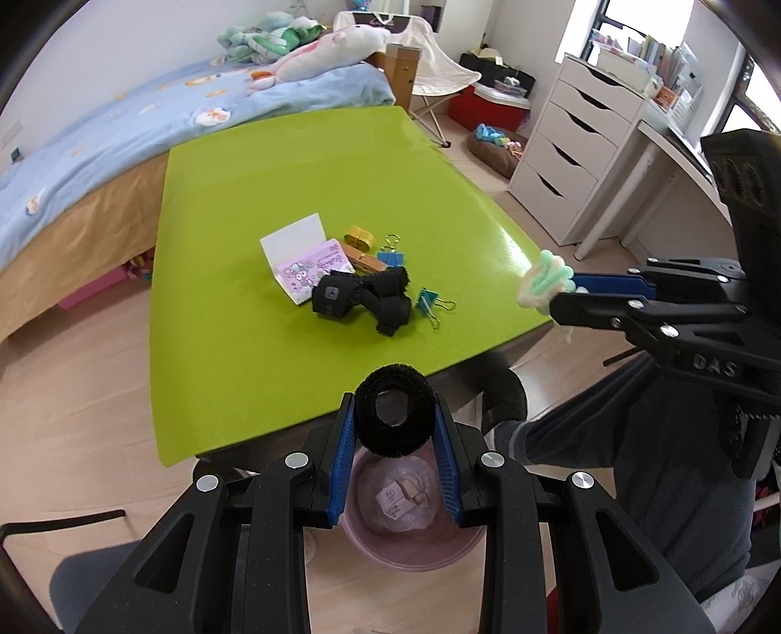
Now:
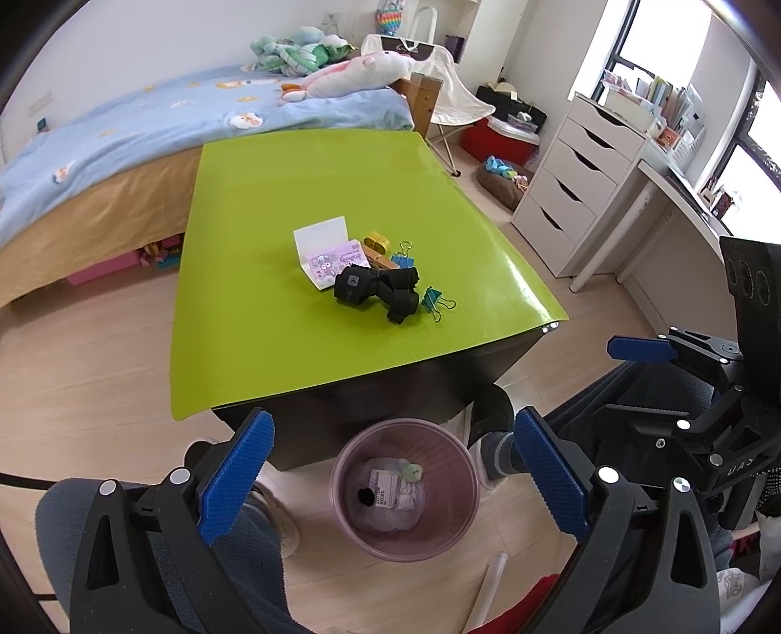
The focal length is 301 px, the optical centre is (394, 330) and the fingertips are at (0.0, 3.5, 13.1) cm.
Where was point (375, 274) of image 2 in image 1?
[358, 281]
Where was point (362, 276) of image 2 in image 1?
[343, 285]
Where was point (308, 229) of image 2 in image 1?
[278, 235]
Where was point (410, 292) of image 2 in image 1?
[400, 298]
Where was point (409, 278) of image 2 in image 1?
[398, 282]
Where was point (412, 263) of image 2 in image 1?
[402, 260]
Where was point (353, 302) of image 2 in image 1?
[336, 316]
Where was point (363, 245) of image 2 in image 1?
[344, 244]
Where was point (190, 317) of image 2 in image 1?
[163, 350]
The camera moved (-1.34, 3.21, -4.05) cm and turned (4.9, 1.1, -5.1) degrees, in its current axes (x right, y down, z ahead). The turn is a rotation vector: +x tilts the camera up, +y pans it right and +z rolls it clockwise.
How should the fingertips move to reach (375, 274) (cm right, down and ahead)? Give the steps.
Same point in image 1: (358, 281)
Lens distortion: small
With the camera's turn undone = (358, 281) rotated by (-4.9, -1.1, 5.1) degrees = (356, 304)
Shift in y = 304 - 274 = 30 px
Pixels from centre = 304 - 330 = -26 px
Depth = (focal length * move down - pixels from centre * move ahead) / shift = (301 * 3.21 - (-26) * (-4.05)) / 30 = (966.21 - 105.3) / 30 = 860.91 / 30 = 28.7 cm
Right of the camera = (x - centre x) * depth / focal length = (375 - 394) * 28.7 / 301 = -1.8 cm
Down from the camera = (y - centre y) * depth / focal length = (274 - 330) * 28.7 / 301 = -5.3 cm
Offset = (right, down, depth) - fingertips = (-1.8, -5.3, 28.7) - (0.0, 3.5, 13.1) = (-1.8, -8.8, 15.6) cm
Between the fingers? no
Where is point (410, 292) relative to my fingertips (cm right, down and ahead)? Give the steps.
Same point in image 1: (400, 298)
Lens distortion: small
With the camera's turn undone = (400, 298) rotated by (-4.9, -1.1, 5.1) degrees = (396, 324)
Shift in y = 324 - 292 = 32 px
Pixels from centre = 324 - 330 = -6 px
Depth = (focal length * move down - pixels from centre * move ahead) / shift = (301 * 3.21 - (-6) * (-4.05)) / 32 = (966.21 - 24.3) / 32 = 941.91 / 32 = 29.4 cm
Right of the camera = (x - centre x) * depth / focal length = (410 - 394) * 29.4 / 301 = 1.6 cm
Down from the camera = (y - centre y) * depth / focal length = (292 - 330) * 29.4 / 301 = -3.7 cm
Offset = (right, down, depth) - fingertips = (1.6, -3.7, 29.4) - (0.0, 3.5, 13.1) = (1.6, -7.2, 16.3) cm
Between the fingers? no
